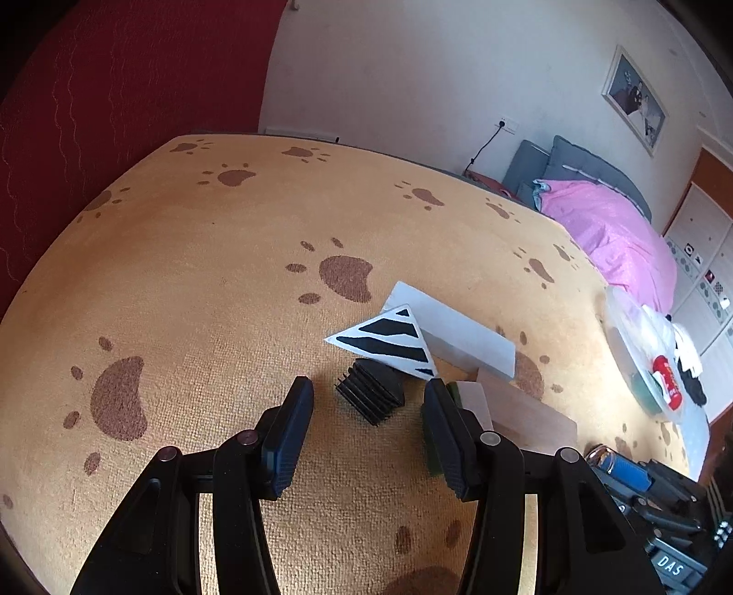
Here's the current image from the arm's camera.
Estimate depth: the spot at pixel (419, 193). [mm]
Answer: About 316mm
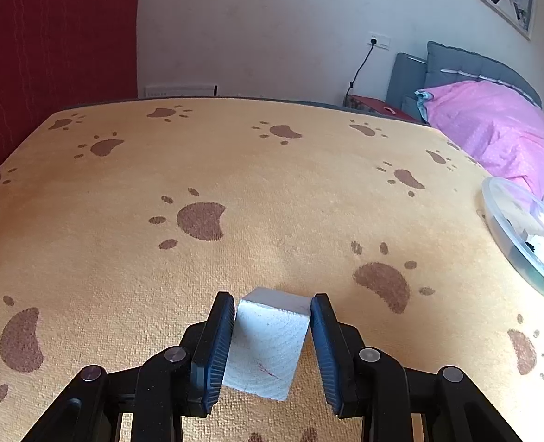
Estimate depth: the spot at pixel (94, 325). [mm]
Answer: About 129mm
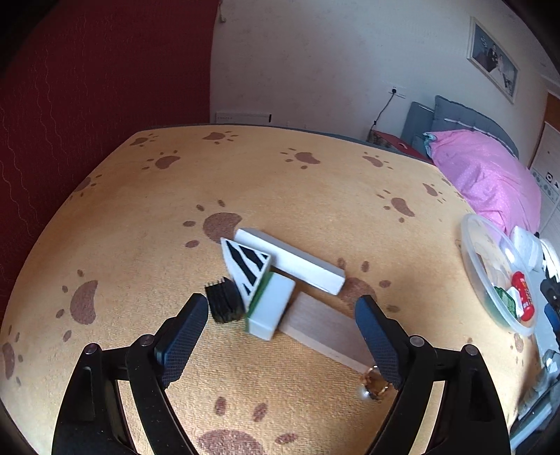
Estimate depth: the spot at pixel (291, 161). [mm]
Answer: About 307mm
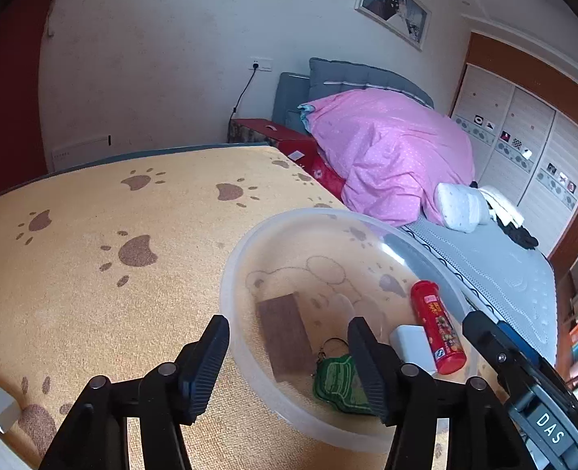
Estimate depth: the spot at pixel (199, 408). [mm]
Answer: About 65mm
